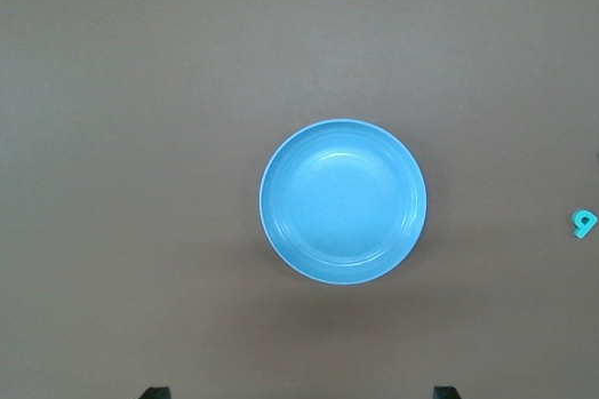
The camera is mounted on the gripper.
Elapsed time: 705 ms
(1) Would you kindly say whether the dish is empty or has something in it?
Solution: It is empty
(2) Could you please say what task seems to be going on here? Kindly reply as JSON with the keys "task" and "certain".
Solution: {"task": "possibly a gripper about to handle tabletop items", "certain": false}
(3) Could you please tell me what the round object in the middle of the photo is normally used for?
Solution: Serving or holding food
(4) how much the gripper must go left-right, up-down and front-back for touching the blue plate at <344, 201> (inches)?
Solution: 1.0 to the right; 2.4 up; 15.1 forward
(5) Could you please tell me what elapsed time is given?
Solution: The elapsed time given is 705 ms.
